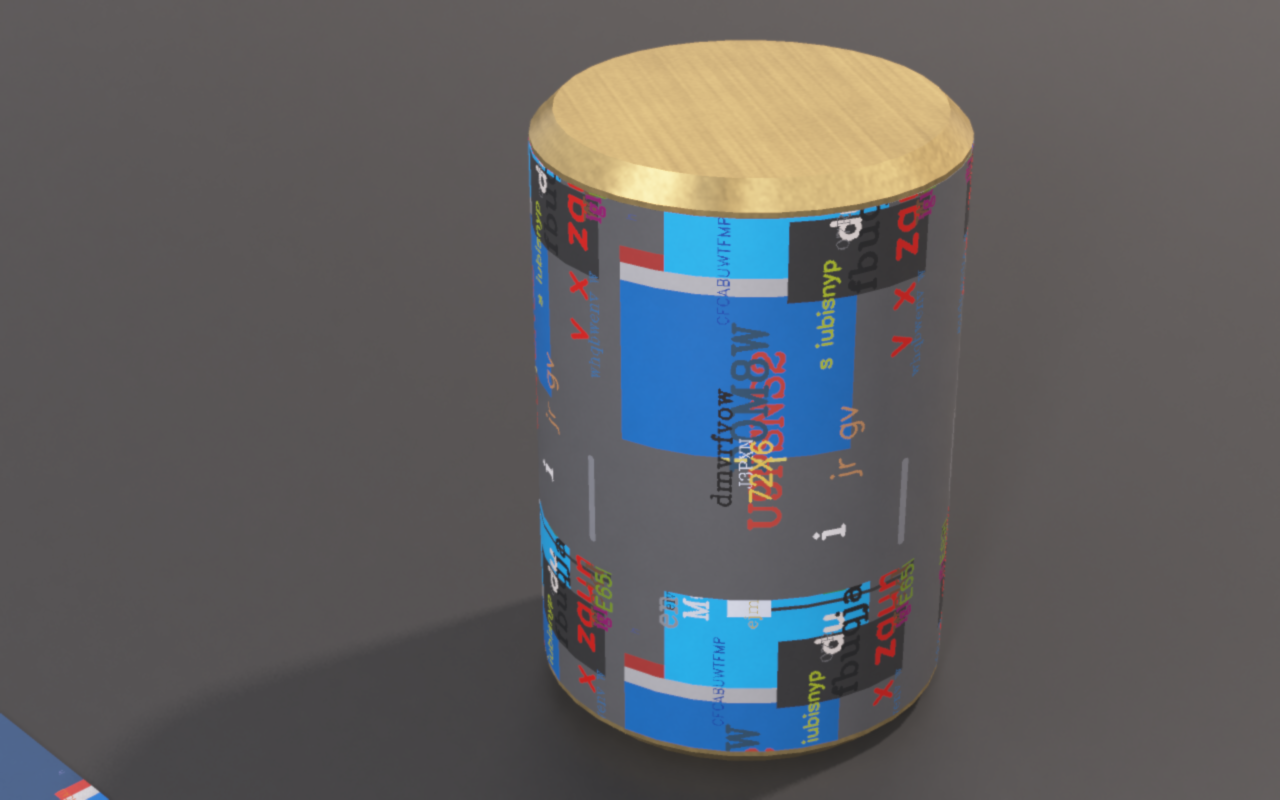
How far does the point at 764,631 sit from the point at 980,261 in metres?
0.230

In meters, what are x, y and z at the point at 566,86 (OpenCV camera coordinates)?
(-0.012, -0.053, 0.377)

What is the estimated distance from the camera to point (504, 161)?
645 millimetres

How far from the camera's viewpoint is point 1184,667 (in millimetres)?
415

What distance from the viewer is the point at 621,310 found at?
0.353 meters

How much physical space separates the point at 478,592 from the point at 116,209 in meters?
0.227

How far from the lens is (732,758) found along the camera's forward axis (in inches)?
15.29

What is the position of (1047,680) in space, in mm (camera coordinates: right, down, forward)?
(76, 52, 412)

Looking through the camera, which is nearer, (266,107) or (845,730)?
(845,730)

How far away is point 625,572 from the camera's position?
37.5cm

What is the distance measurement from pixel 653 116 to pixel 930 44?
39.1cm

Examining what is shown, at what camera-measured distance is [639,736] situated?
390mm

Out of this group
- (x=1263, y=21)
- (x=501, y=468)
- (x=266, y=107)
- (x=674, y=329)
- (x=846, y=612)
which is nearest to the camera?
(x=674, y=329)

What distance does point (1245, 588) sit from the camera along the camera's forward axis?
43.9 centimetres

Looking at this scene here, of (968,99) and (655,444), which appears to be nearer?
(655,444)

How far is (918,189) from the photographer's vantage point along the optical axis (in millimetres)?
347

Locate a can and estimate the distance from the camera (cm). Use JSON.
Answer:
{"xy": [746, 389], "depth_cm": 35.2}

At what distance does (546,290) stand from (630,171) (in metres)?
0.033
